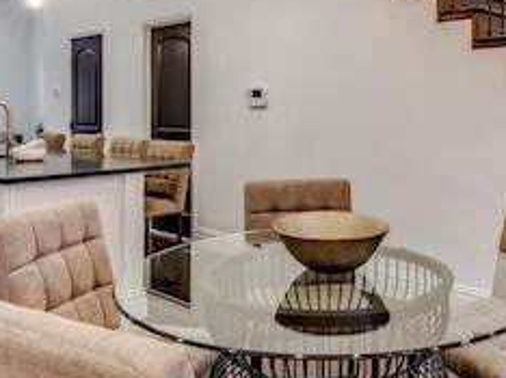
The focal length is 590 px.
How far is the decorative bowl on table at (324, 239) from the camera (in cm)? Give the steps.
Endpoints: (273, 231), (389, 231)
Physical size ≈ 37.7 cm
Apparent size = 389 - 273 = 116 px
Depth = focal length × physical size / apparent size = 590 × 37.7 / 116 = 191.8 cm
